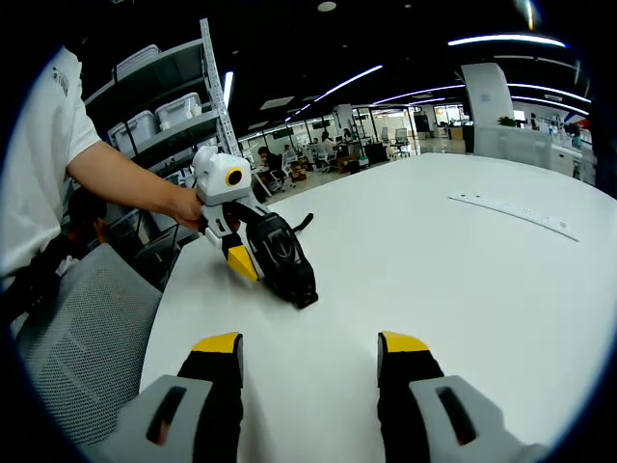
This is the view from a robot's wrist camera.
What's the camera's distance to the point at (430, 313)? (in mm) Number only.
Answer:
146
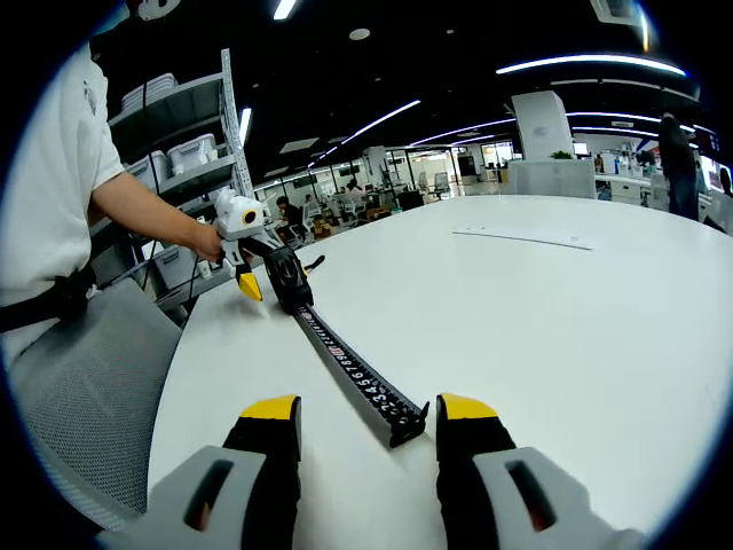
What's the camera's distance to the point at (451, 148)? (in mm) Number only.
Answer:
4872
